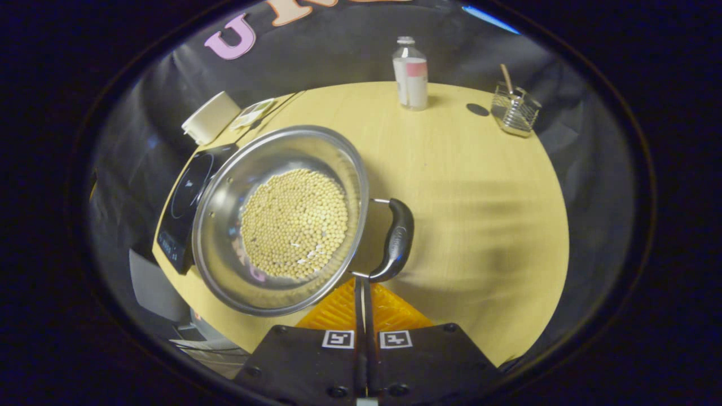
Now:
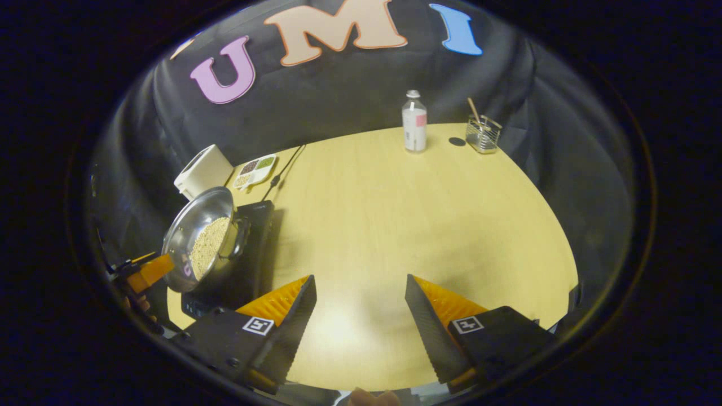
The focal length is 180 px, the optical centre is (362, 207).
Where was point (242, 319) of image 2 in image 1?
on the gripper
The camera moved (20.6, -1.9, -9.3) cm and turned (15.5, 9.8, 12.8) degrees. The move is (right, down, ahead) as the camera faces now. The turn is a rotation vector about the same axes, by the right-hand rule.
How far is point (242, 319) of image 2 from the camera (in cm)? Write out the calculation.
In image 1: it moves with the camera, so can't triangulate
Depth by eye ≈ 6.2 cm
